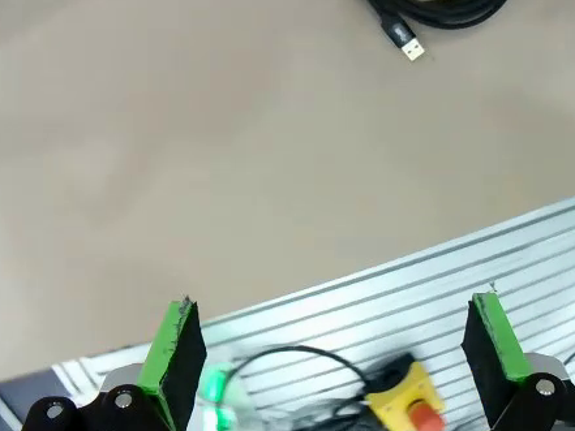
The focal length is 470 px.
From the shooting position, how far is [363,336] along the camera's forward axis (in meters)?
0.566

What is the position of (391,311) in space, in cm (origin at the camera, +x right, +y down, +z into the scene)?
(12.5, 11.7, 55.5)

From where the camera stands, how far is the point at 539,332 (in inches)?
23.22

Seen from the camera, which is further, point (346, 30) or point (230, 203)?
point (230, 203)

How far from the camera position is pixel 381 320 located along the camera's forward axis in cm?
55.9

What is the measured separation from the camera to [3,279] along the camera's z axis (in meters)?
0.346

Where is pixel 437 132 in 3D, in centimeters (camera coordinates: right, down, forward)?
(10.8, -6.1, 32.6)

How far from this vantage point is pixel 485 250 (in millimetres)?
532

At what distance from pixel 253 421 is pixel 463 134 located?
18.35 inches

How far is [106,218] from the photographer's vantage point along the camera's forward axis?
334mm

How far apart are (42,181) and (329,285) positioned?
33.3cm

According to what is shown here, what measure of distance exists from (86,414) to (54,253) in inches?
10.91

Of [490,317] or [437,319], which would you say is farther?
[437,319]

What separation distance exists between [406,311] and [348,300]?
0.249 feet

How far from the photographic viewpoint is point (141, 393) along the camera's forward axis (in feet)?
0.335

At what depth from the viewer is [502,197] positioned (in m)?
0.348

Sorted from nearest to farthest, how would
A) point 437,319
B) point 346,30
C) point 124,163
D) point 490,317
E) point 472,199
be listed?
1. point 490,317
2. point 346,30
3. point 124,163
4. point 472,199
5. point 437,319
